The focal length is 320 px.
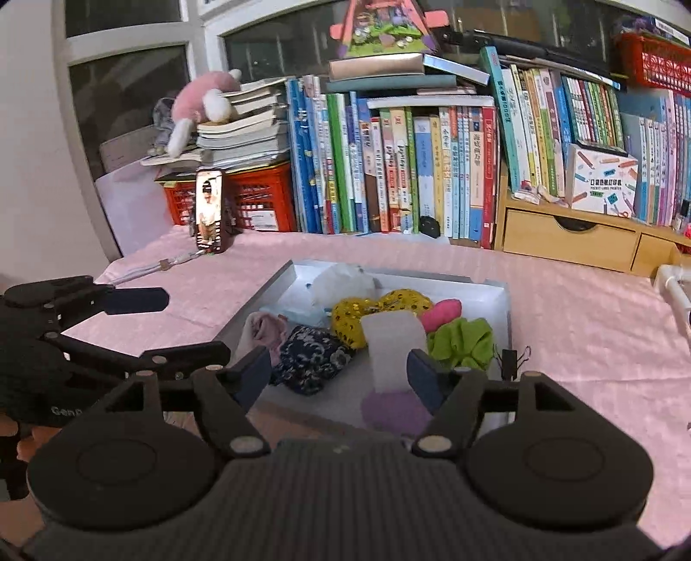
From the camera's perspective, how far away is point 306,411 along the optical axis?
0.896 feet

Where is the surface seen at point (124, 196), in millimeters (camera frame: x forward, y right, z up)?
(623, -514, 185)

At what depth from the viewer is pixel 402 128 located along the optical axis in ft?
1.586

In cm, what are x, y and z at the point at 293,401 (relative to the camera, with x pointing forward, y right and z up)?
(28.6, -4.5, -12.0)

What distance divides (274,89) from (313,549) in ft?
2.022

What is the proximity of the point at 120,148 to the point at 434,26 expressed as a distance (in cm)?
72.0

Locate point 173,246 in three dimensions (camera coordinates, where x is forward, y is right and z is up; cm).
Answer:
(66.1, -38.2, 6.5)

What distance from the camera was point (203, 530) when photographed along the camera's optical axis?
0.032 meters

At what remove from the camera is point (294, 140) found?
53.4cm

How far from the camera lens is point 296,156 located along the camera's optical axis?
1.798 ft

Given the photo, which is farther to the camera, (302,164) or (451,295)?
(302,164)

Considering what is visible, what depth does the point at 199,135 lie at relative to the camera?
574 mm

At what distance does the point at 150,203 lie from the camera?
68.8 centimetres

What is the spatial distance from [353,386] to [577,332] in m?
0.273

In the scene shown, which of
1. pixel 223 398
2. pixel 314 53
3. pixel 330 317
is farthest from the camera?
pixel 314 53

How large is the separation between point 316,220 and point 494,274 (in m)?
0.338

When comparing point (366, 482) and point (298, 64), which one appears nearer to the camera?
point (366, 482)

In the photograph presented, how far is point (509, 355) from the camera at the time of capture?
264 mm

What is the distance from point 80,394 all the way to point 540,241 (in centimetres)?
54.5

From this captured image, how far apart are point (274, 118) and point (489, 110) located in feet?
1.144

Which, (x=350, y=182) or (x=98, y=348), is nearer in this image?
(x=98, y=348)

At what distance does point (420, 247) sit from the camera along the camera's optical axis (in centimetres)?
52.4

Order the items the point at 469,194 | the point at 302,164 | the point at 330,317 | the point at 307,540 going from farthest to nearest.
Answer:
the point at 302,164 > the point at 469,194 > the point at 330,317 > the point at 307,540
